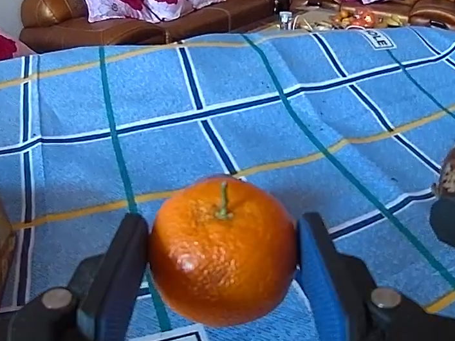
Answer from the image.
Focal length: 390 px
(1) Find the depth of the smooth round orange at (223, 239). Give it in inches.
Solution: Estimated at 4.0 in.
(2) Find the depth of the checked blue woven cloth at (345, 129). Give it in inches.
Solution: Estimated at 13.0 in.
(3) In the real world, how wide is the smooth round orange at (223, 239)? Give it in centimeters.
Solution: About 4.2 cm.
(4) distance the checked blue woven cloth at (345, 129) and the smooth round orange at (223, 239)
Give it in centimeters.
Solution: Close to 25.4 cm.
